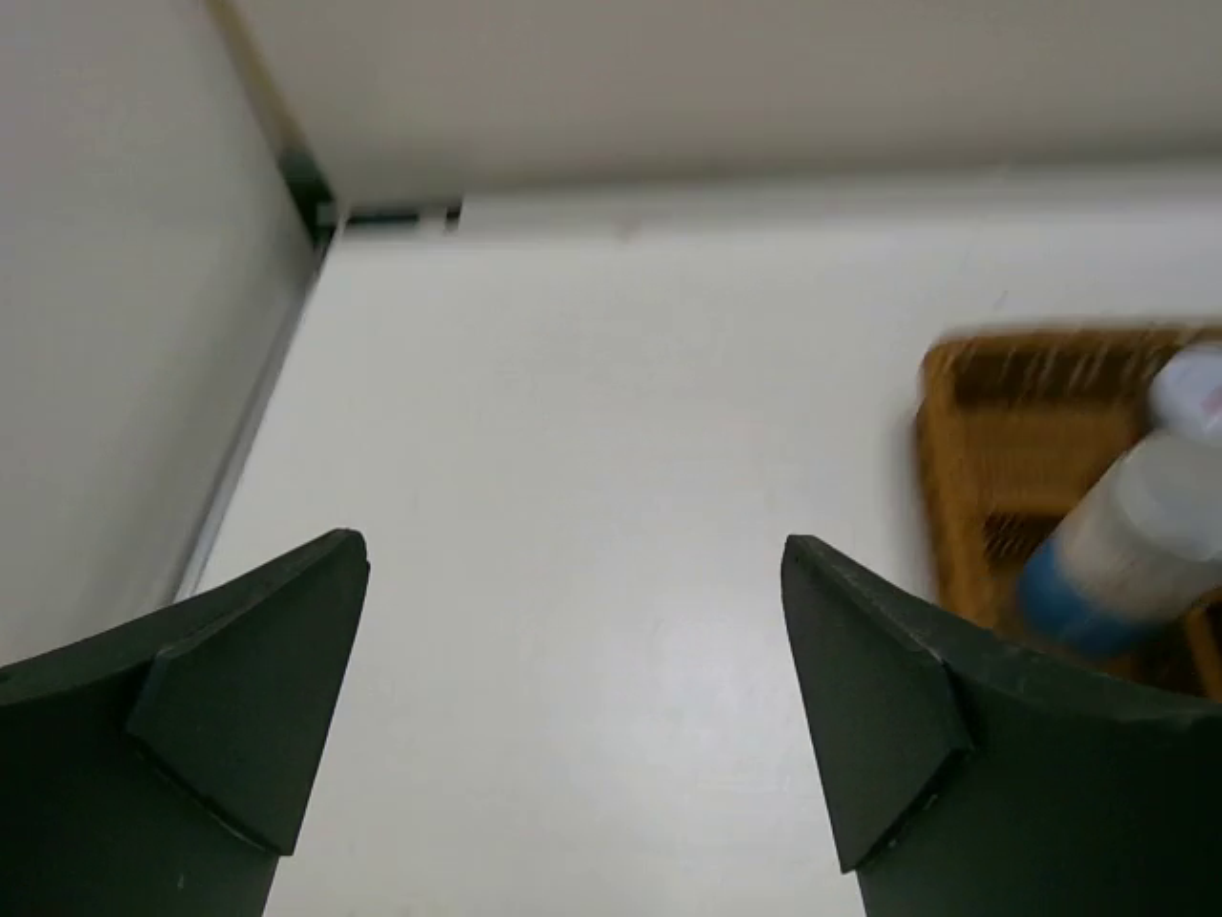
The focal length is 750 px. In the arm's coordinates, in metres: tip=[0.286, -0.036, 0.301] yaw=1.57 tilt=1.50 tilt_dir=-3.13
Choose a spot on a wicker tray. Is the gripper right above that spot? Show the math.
Wicker tray: at (1028, 415)
Going straight down, the gripper lands at: (635, 822)
Error right in the image ≈ 0.258 m
Error up in the image ≈ 0.233 m
Image right, in the arm's axes = (cos(yaw), sin(yaw)) = (cos(1.57), sin(1.57)) = (0.001, 1.000)
Image up, in the arm's axes = (-sin(yaw), cos(yaw)) = (-1.000, 0.001)
Move = error right × image right + error up × image up = 0.258 × (0.001, 1.000) + 0.233 × (-1.000, 0.001) = (-0.233, 0.258) m
New position = tip + move = (0.286, -0.036) + (-0.233, 0.258) = (0.053, 0.222) m
Length of the move = √((-0.233)² + 0.258²) = 0.348 m
Lined up (within 0.02 m)? 0.348 ≥ 0.02, so no
